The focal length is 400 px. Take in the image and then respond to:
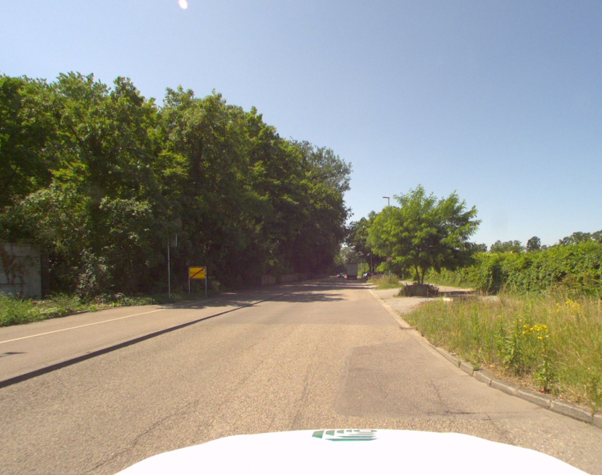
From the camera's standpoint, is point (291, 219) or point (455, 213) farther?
point (291, 219)

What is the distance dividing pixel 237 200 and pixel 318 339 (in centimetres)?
1757

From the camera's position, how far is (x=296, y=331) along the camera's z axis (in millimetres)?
10331

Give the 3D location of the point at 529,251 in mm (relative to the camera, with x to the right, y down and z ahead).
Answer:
(11481, 663, 18979)

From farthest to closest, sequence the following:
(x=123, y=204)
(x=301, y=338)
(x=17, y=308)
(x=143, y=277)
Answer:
(x=143, y=277), (x=123, y=204), (x=17, y=308), (x=301, y=338)

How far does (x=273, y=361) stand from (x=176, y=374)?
5.11 ft

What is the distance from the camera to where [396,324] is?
1168cm

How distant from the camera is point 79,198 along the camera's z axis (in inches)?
782

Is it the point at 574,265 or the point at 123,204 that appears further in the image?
the point at 123,204

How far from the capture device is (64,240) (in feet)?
72.9

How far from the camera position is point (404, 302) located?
20146 mm

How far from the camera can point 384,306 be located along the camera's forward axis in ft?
62.1

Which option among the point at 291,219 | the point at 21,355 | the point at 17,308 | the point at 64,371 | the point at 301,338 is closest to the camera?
the point at 64,371

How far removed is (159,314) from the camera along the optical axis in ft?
46.1

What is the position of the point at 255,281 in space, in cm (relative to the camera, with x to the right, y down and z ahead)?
(-436, 444, 4061)

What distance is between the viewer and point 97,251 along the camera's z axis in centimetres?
2036

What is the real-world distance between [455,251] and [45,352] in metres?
21.9

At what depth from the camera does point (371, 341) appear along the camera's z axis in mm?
8589

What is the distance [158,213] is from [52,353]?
42.5 ft

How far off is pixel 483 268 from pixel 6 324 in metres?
25.0

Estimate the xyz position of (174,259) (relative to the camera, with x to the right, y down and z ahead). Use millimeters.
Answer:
(-7226, 1366, 24255)

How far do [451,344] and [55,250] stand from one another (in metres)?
20.2

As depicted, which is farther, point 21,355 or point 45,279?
point 45,279
